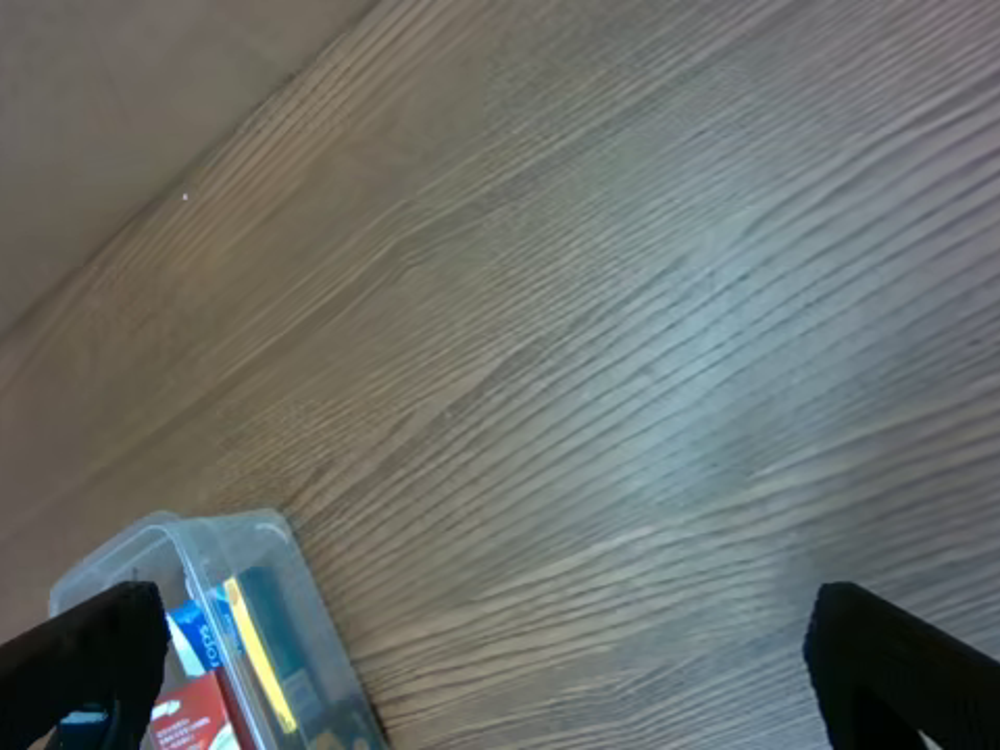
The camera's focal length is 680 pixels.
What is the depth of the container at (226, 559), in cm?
43.3
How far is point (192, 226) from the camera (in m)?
0.515
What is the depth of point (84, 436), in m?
0.566
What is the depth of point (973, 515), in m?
0.306
